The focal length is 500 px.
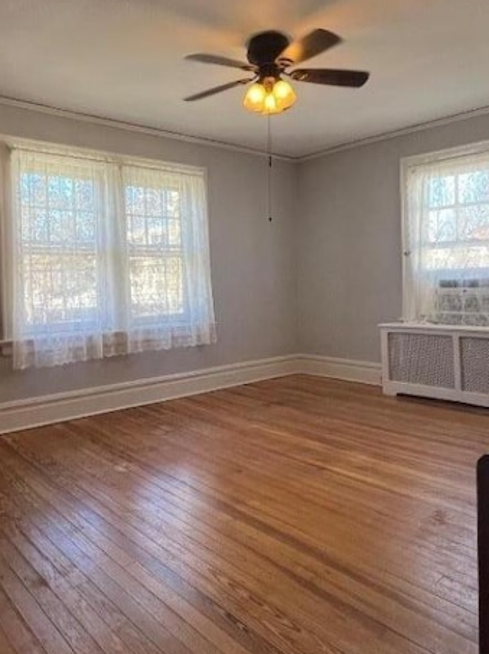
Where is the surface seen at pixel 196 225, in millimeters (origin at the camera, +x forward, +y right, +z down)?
(4832, -482, -1006)

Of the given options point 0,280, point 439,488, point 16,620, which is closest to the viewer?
point 16,620

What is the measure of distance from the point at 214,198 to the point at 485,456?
4434mm

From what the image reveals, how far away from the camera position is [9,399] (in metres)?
3.77

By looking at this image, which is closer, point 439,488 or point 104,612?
point 104,612

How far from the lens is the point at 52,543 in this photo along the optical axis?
2.19m

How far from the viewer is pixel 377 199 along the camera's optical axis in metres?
5.26

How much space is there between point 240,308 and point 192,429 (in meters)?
1.89

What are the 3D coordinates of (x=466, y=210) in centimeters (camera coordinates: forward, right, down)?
(460, 195, -107)

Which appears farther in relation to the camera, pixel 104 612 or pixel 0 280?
pixel 0 280

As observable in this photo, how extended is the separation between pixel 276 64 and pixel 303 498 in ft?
7.80

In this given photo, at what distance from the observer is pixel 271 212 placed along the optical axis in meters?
5.70

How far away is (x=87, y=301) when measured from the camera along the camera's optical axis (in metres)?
4.10

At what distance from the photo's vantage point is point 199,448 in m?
3.46

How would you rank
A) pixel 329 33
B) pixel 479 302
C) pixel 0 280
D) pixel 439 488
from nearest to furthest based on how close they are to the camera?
pixel 329 33 → pixel 439 488 → pixel 0 280 → pixel 479 302

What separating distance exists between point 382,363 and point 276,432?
5.35ft

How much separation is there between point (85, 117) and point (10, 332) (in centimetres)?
191

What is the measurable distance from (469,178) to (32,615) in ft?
14.9

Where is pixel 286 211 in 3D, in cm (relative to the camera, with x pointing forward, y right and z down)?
(588, 47, -138)

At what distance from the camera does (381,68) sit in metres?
3.45

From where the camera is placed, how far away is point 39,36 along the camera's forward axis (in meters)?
2.71

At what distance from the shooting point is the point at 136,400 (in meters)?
4.57

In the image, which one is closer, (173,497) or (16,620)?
(16,620)
